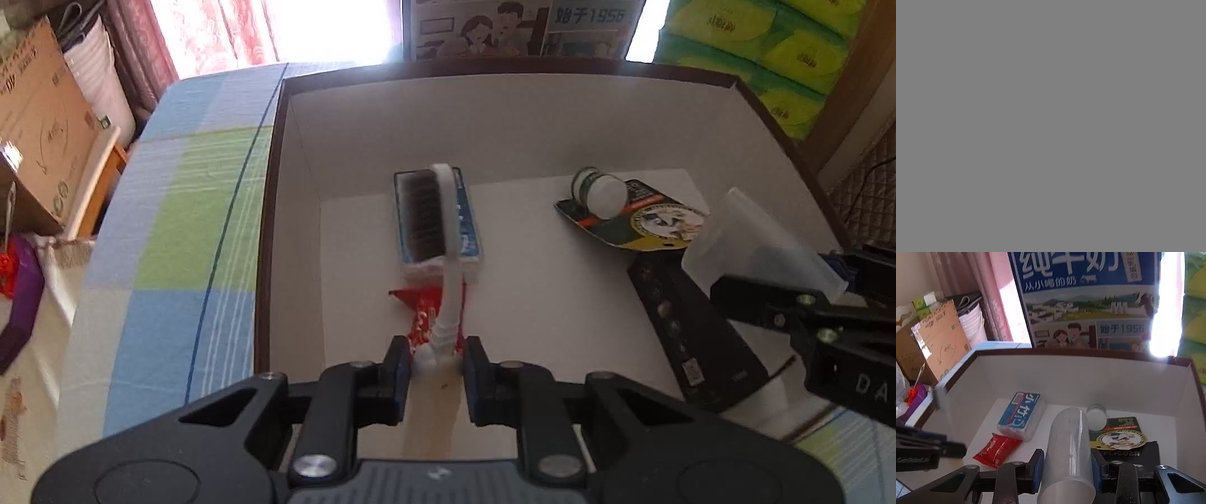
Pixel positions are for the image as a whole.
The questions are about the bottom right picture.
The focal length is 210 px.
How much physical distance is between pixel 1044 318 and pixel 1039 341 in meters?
0.049

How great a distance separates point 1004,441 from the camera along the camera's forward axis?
0.300 metres

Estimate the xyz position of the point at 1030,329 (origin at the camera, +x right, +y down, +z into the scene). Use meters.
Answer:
(-0.036, -0.085, 0.363)

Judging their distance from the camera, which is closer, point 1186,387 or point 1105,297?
point 1186,387

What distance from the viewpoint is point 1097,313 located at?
1.059ft

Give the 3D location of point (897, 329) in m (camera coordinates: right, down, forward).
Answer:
(-1.020, -0.357, 1.100)

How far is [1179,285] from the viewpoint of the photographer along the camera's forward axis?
0.287 meters

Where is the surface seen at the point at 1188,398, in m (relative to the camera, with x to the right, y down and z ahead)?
(0.180, 0.023, 0.232)

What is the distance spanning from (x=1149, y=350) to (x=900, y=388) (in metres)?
1.164

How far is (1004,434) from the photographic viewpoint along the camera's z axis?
0.325 meters

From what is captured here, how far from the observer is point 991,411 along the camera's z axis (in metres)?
0.393

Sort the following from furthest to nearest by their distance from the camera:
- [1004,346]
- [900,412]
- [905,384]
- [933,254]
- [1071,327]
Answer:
[933,254]
[905,384]
[900,412]
[1004,346]
[1071,327]

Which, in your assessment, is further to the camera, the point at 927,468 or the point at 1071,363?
the point at 1071,363

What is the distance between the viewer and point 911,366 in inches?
40.10

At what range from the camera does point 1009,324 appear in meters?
1.555

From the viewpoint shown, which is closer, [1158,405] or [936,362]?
[1158,405]

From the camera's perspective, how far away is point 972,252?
122.7cm

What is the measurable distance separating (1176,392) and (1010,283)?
137.2 centimetres

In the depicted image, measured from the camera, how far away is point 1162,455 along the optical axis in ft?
0.836

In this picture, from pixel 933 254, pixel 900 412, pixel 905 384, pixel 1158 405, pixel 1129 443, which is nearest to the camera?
pixel 1129 443

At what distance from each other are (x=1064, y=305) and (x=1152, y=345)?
17.0cm

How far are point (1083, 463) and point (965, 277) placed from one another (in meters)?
1.784

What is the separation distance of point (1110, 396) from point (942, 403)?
0.845ft
